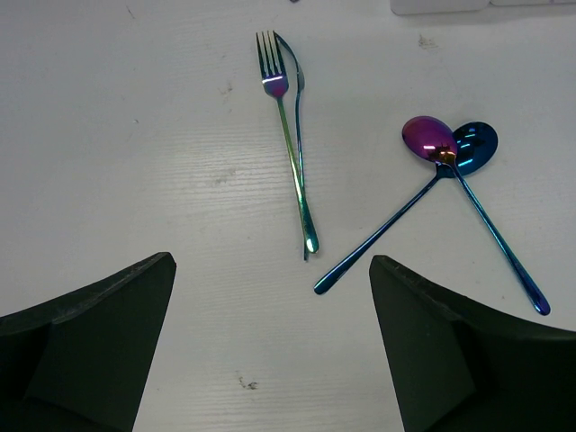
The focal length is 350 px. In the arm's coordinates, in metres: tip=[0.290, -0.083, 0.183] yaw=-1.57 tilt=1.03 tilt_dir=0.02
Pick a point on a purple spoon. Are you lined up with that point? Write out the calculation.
Purple spoon: pixel (427, 135)
Going straight down, the gripper lands at: (283, 268)
Error right in the picture ≈ 0.126 m
Error up in the picture ≈ 0.117 m
Picture right, in the arm's axes = (cos(yaw), sin(yaw)) = (cos(-1.57), sin(-1.57)) = (0.001, -1.000)
Picture up, in the arm's axes = (-sin(yaw), cos(yaw)) = (1.000, 0.001)
Move = error right × picture right + error up × picture up = 0.126 × (0.001, -1.000) + 0.117 × (1.000, 0.001) = (0.117, -0.126) m
Target = tip + move = (0.290, -0.083) + (0.117, -0.126) = (0.407, -0.209) m
Length of the move = √(0.117² + (-0.126)²) = 0.172 m
Lined up (within 0.02 m)? 0.172 ≥ 0.02, so no
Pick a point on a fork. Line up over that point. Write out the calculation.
Fork: pixel (274, 80)
Going straight down, the gripper lands at: (283, 268)
Error right in the picture ≈ -0.010 m
Error up in the picture ≈ 0.175 m
Picture right, in the arm's axes = (cos(yaw), sin(yaw)) = (cos(-1.57), sin(-1.57)) = (0.001, -1.000)
Picture up, in the arm's axes = (-sin(yaw), cos(yaw)) = (1.000, 0.001)
Move = error right × picture right + error up × picture up = -0.010 × (0.001, -1.000) + 0.175 × (1.000, 0.001) = (0.175, 0.010) m
Target = tip + move = (0.290, -0.083) + (0.175, 0.010) = (0.465, -0.073) m
Length of the move = √(0.175² + 0.010²) = 0.175 m
Lined up before moving (within 0.02 m)? 0.175 ≥ 0.02, so no
